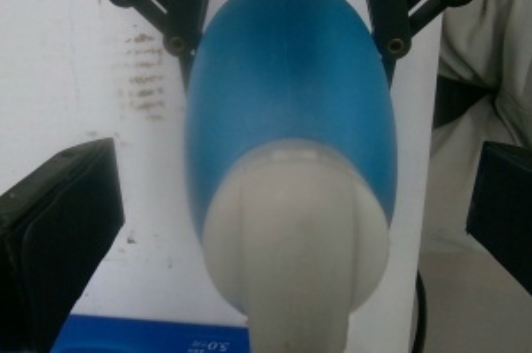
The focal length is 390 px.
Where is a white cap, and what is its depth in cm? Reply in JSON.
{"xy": [296, 233], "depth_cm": 6.0}
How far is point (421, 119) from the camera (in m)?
0.312
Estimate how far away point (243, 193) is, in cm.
6.3
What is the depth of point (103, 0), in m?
0.312
